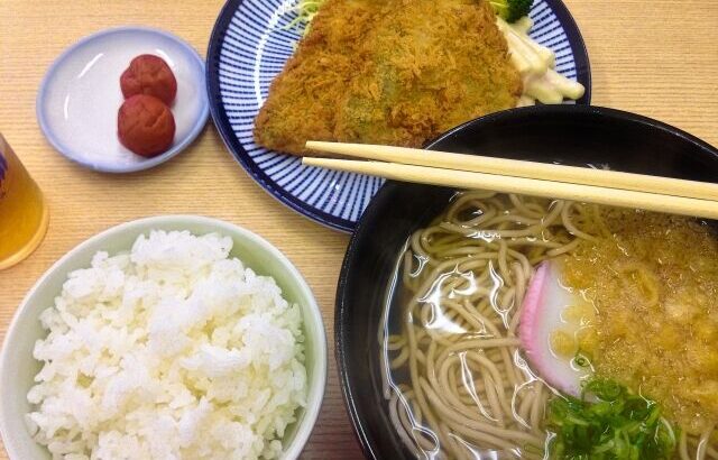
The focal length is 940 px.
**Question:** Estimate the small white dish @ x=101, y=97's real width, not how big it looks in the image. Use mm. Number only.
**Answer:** 94

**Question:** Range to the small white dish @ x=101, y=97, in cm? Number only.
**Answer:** 51

